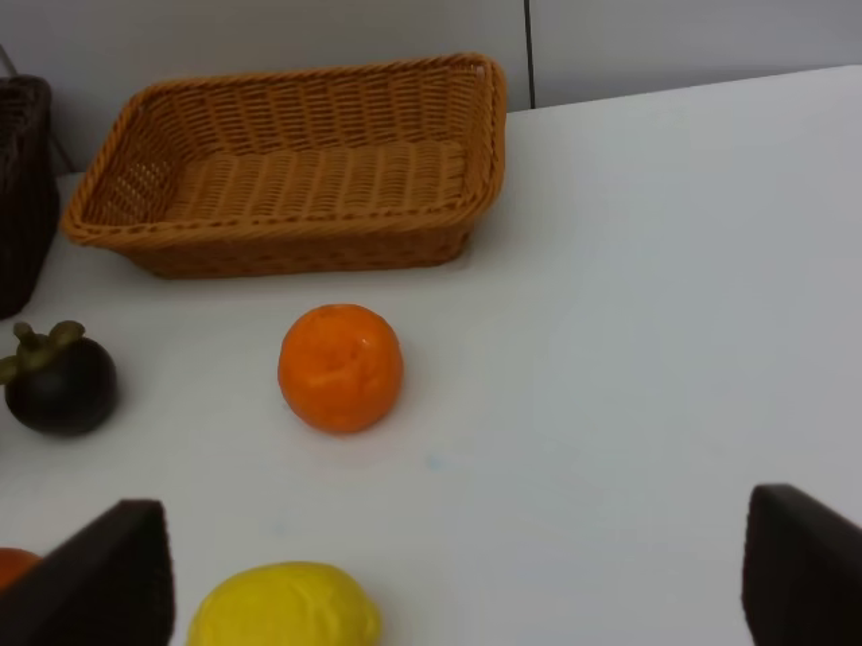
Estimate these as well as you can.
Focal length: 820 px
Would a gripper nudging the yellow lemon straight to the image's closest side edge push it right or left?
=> left
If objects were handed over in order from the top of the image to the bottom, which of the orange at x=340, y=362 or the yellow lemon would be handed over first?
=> the orange
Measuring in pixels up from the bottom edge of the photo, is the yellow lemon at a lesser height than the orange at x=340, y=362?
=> yes
